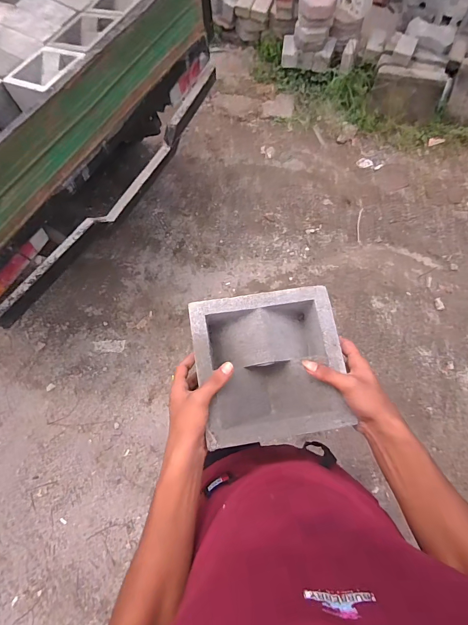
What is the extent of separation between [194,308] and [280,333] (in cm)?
13.1

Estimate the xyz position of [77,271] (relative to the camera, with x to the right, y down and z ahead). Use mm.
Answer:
(-837, -215, 1824)

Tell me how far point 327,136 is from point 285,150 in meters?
0.283

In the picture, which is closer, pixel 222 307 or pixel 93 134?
pixel 222 307

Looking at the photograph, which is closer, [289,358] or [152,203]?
[289,358]

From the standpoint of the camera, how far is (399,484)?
410 mm

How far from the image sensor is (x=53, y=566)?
123.3 cm

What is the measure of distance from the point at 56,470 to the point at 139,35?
1651mm

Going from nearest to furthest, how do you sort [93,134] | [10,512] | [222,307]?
[222,307]
[93,134]
[10,512]

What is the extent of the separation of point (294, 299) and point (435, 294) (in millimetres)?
1607

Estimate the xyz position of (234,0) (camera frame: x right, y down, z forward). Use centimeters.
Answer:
(0.4, -195.8, 223.0)

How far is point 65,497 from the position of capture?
1.347 m

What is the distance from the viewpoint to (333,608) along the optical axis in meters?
0.217

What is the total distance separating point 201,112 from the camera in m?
2.333

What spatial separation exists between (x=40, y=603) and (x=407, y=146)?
2859mm

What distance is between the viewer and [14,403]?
153.2cm

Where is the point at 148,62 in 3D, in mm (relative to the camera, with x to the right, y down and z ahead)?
(-308, -900, 1269)

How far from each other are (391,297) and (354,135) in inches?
43.72

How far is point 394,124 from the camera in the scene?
2091 millimetres

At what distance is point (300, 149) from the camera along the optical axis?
2.176 m

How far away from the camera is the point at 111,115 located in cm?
121.6

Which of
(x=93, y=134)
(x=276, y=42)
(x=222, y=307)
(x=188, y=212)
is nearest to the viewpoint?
(x=222, y=307)
